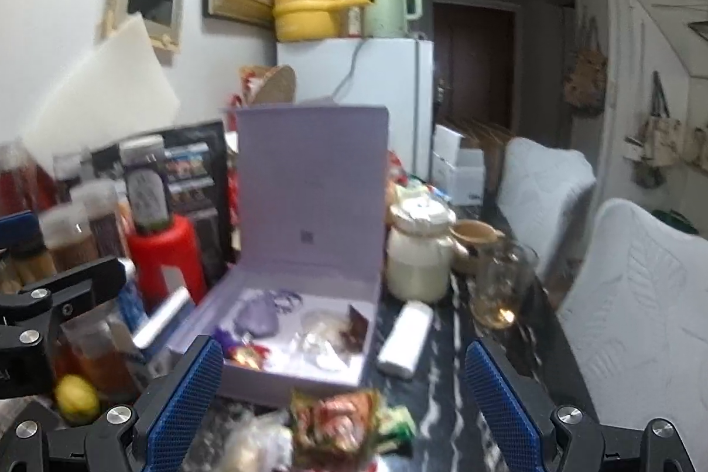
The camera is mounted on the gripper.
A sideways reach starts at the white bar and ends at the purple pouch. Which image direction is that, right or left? Left.
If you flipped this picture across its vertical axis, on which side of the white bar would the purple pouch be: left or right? Right.
